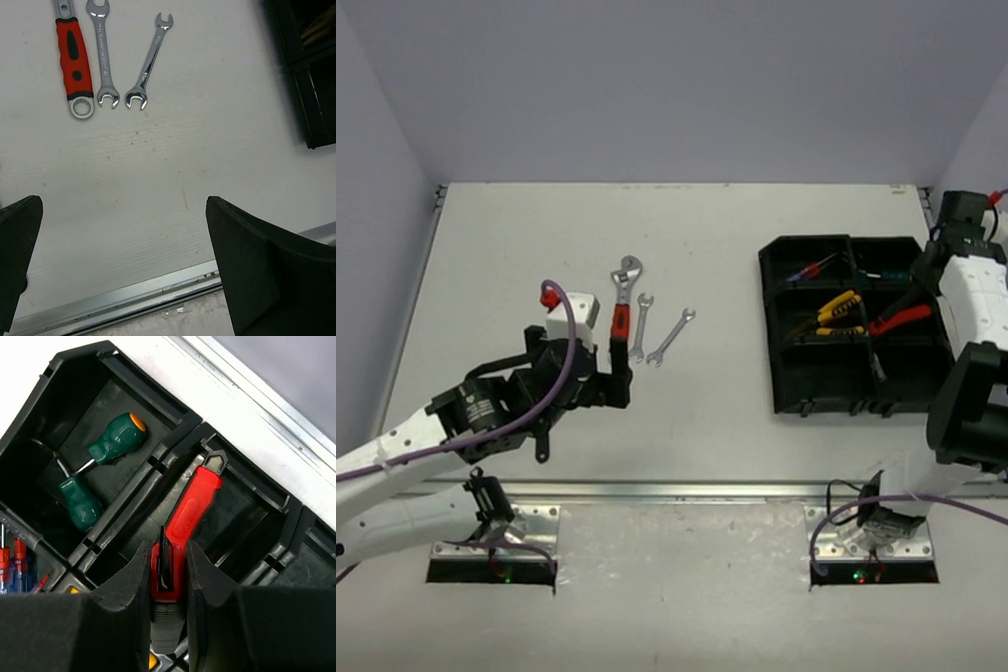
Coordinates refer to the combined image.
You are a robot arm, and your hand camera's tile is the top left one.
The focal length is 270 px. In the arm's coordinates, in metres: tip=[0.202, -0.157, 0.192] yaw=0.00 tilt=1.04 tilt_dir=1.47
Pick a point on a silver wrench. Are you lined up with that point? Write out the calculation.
Silver wrench: at (101, 60)
Going straight down, the gripper lands at: (104, 206)
Error right in the image ≈ -0.005 m
Error up in the image ≈ 0.193 m
Image right, in the arm's axes = (cos(yaw), sin(yaw)) = (cos(0.00), sin(0.00)) = (1.000, 0.000)
Image up, in the arm's axes = (-sin(yaw), cos(yaw)) = (0.000, 1.000)
Move = error right · image right + error up · image up = -0.005 · (1.000, 0.000) + 0.193 · (0.000, 1.000) = (-0.005, 0.193) m
Goal = tip + move = (0.202, -0.157) + (-0.005, 0.193) = (0.197, 0.036) m
Distance to move = √((-0.005)² + 0.193²) = 0.193 m
Lined up (within 0.02 m)? 0.193 ≥ 0.02, so no
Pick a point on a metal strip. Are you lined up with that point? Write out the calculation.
Metal strip: at (139, 293)
Going straight down, the gripper lands at: (104, 206)
Error right in the image ≈ 0.044 m
Error up in the image ≈ -0.107 m
Image right, in the arm's axes = (cos(yaw), sin(yaw)) = (cos(0.00), sin(0.00)) = (1.000, 0.000)
Image up, in the arm's axes = (-sin(yaw), cos(yaw)) = (0.000, 1.000)
Move = error right · image right + error up · image up = 0.044 · (1.000, 0.000) + (-0.107) · (0.000, 1.000) = (0.044, -0.107) m
Goal = tip + move = (0.202, -0.157) + (0.044, -0.107) = (0.246, -0.264) m
Distance to move = √(0.044² + (-0.107)²) = 0.116 m
Lined up (within 0.02 m)? 0.116 ≥ 0.02, so no
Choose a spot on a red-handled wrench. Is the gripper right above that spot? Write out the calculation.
Red-handled wrench: at (75, 60)
Going straight down, the gripper lands at: (104, 206)
Error right in the image ≈ -0.039 m
Error up in the image ≈ 0.183 m
Image right, in the arm's axes = (cos(yaw), sin(yaw)) = (cos(0.00), sin(0.00)) = (1.000, 0.000)
Image up, in the arm's axes = (-sin(yaw), cos(yaw)) = (0.000, 1.000)
Move = error right · image right + error up · image up = -0.039 · (1.000, 0.000) + 0.183 · (0.000, 1.000) = (-0.039, 0.183) m
Goal = tip + move = (0.202, -0.157) + (-0.039, 0.183) = (0.163, 0.026) m
Distance to move = √((-0.039)² + 0.183²) = 0.187 m
Lined up (within 0.02 m)? 0.187 ≥ 0.02, so no
